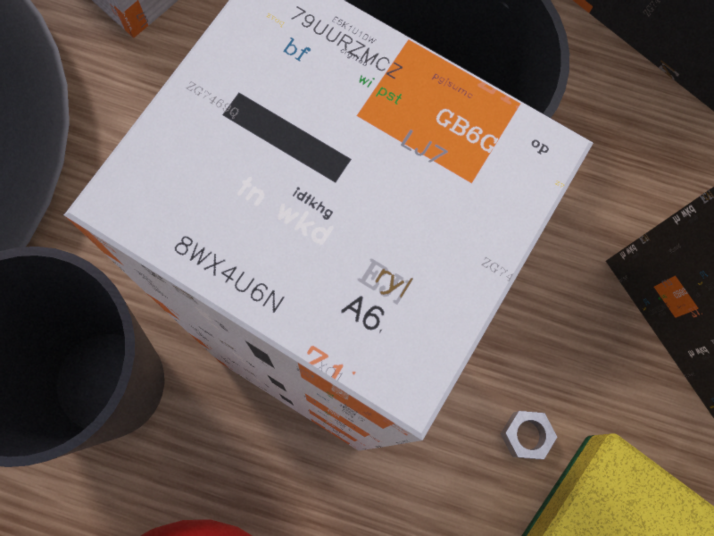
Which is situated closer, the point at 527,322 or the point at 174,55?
the point at 527,322

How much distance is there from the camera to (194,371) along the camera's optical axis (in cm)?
32.4

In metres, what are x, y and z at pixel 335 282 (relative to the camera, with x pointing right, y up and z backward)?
(-0.004, -0.002, -0.125)

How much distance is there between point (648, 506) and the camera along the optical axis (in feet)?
0.956

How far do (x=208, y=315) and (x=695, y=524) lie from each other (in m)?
0.239

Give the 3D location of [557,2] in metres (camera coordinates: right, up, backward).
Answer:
(0.103, 0.137, -0.380)

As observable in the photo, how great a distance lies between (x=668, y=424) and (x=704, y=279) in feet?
0.264

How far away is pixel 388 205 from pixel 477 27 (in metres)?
0.193

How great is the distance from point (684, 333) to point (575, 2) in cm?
17.9

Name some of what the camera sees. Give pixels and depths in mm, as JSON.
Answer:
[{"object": "box", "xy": [330, 210], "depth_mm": 128}]

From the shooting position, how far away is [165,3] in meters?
0.362

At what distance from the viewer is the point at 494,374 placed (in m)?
0.330

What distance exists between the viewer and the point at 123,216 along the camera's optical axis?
12.6cm

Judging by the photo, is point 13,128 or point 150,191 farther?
point 13,128

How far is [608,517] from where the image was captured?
290 millimetres

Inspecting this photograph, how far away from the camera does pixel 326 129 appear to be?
132 millimetres

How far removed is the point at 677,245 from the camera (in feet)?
0.939

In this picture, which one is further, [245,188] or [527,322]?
[527,322]
